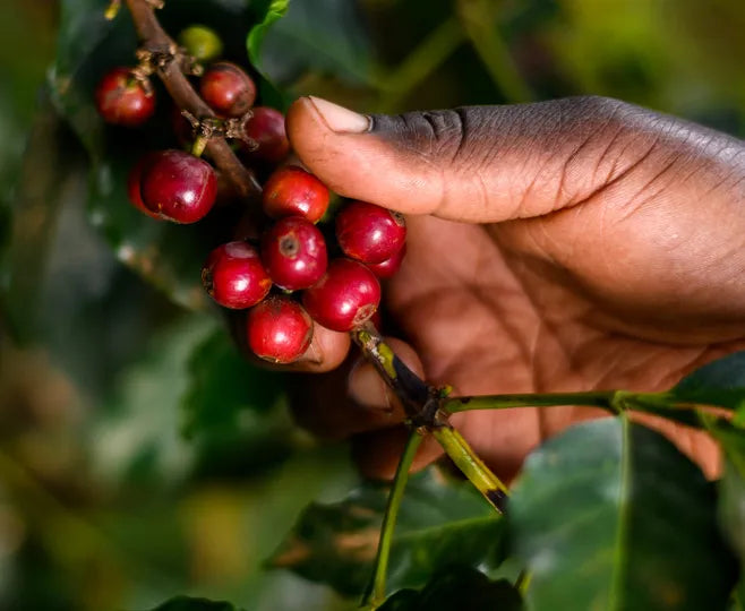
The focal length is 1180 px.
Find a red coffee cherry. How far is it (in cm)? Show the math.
Pixel: (343, 295)
Edge pixels: (311, 316), (374, 275)
Span in the image = √((374 − 311)² + (316 − 275)²) = 75 px
Actual span ≈ 1.4 cm
Depth = focal length × actual span / span in the image = 1180 × 1.4 / 75 = 22.0 cm
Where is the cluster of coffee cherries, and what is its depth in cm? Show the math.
Pixel: (289, 233)
Edge pixels: (114, 70), (364, 321)
Span in the image = √((364 − 114)² + (321 − 70)²) = 354 px
Actual span ≈ 6.6 cm
Depth = focal length × actual span / span in the image = 1180 × 6.6 / 354 = 22.0 cm
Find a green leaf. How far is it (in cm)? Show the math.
Pixel: (416, 538)
Edge pixels: (275, 553), (499, 519)
Span in the image = √((499 − 275)² + (553 − 519)²) = 227 px
Actual span ≈ 4.6 cm
Depth = focal length × actual span / span in the image = 1180 × 4.6 / 227 = 23.9 cm
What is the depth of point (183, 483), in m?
0.34
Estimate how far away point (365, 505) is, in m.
0.24
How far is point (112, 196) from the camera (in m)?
0.26
